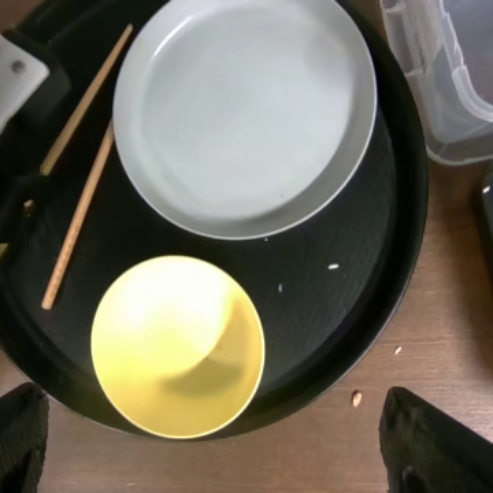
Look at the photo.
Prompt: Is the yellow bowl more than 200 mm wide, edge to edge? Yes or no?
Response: No.

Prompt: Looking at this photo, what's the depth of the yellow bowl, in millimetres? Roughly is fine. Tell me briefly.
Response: Its depth is about 329 mm.

